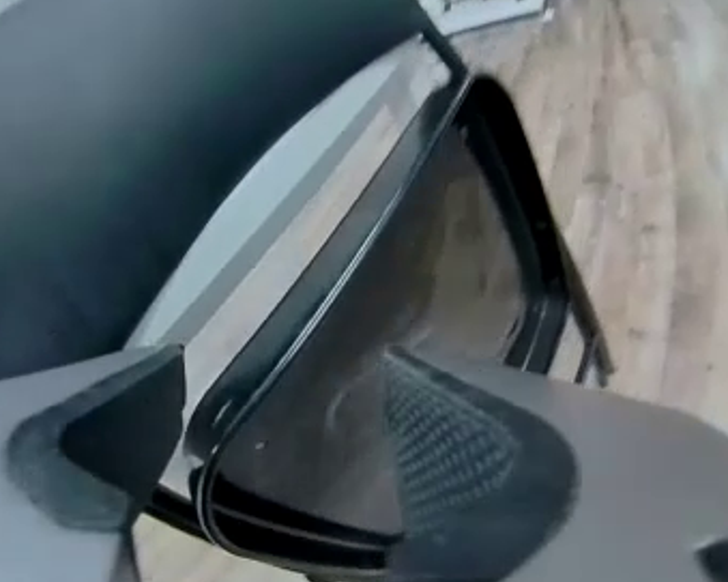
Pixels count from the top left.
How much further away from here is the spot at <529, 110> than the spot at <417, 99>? 2.9 ft.
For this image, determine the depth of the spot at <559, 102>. 4.0 ft.
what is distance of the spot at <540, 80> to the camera 4.4 ft.
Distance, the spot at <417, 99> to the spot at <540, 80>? 4.8 ft.
